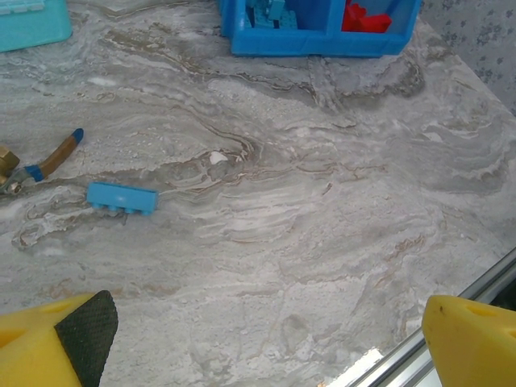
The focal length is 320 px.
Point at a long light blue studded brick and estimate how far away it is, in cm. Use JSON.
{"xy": [117, 197], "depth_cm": 31.0}
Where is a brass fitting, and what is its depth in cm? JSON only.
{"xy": [10, 161], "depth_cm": 30.8}
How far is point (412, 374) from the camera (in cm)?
33.9
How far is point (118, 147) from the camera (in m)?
0.369
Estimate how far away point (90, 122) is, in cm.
37.4
